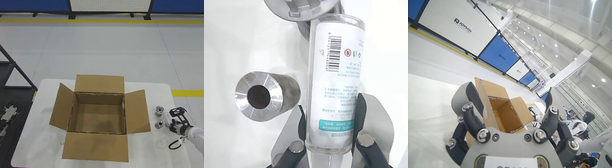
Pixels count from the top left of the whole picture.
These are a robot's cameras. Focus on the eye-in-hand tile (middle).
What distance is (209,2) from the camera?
0.18m

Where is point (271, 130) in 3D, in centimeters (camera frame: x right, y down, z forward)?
(-3.7, 5.2, 18.0)

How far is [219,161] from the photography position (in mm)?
198

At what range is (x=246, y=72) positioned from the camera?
18.1cm

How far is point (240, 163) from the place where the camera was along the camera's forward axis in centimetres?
19.2

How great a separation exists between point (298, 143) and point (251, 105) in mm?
57

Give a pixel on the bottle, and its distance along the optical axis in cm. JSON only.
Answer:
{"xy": [335, 81], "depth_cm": 9.5}

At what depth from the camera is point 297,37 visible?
0.545ft

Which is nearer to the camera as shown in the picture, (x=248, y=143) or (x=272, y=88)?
(x=272, y=88)

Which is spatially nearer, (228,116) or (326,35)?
(326,35)

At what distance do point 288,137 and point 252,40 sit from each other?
0.12 meters

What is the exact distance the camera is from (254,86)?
0.13 m

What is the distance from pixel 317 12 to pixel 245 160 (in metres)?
0.18

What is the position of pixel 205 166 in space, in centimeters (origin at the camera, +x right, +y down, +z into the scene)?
(-12.0, 9.9, 20.3)

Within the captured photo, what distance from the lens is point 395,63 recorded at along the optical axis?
14.4 centimetres

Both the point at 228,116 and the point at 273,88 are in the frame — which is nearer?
the point at 273,88

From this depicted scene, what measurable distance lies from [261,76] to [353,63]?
0.07 meters

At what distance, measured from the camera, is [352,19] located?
9.5cm
